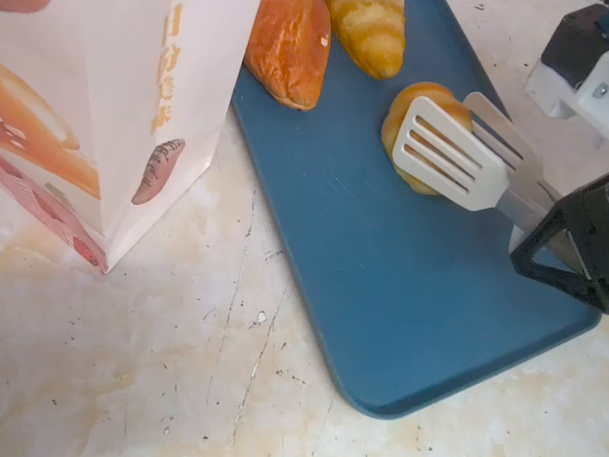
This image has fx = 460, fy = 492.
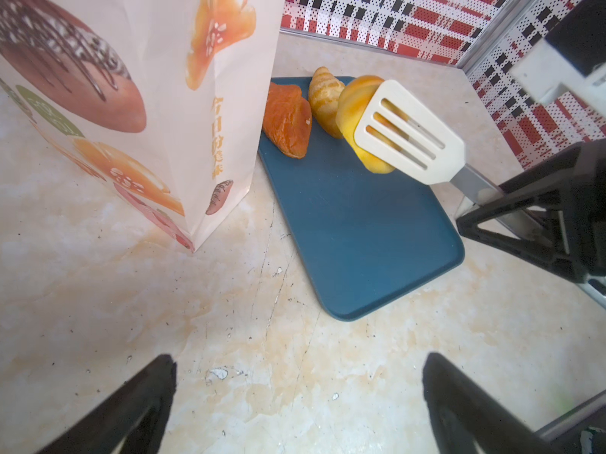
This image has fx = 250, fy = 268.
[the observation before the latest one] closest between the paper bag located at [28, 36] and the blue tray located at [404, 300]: the paper bag
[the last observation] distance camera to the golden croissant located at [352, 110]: 209mm
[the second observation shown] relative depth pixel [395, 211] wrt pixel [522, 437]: 346mm
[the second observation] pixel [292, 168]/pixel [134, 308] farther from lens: pixel [292, 168]
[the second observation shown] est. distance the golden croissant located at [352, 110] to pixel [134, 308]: 270mm
